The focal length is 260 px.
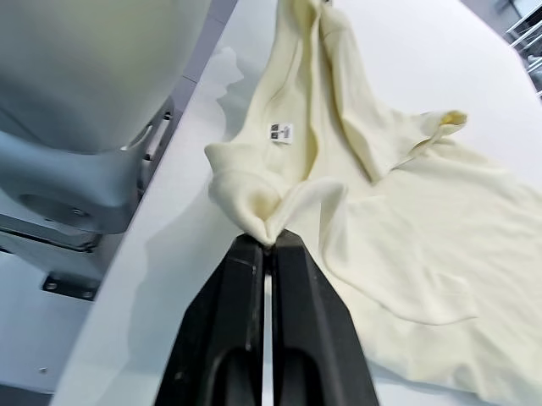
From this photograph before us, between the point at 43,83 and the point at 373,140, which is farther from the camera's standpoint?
the point at 373,140

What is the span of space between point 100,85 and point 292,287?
87 mm

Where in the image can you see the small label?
[281, 130]

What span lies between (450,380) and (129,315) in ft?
0.677

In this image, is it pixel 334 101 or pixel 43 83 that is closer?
pixel 43 83

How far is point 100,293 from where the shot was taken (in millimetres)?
127

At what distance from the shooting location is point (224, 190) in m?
0.093

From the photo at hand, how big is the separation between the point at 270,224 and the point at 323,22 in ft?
0.606

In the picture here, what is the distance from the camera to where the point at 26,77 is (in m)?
0.066

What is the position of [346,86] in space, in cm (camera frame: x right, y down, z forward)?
(6.1, -10.3, 20.2)

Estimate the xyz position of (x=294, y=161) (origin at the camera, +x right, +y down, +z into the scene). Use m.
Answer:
(0.016, -0.035, 0.163)

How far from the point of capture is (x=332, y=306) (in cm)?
6.4

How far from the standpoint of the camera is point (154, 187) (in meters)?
0.150

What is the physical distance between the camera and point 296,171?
6.26 inches

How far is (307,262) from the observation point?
0.235 ft

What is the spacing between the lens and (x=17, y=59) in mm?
61

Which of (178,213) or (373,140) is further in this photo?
(373,140)

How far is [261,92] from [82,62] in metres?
0.107
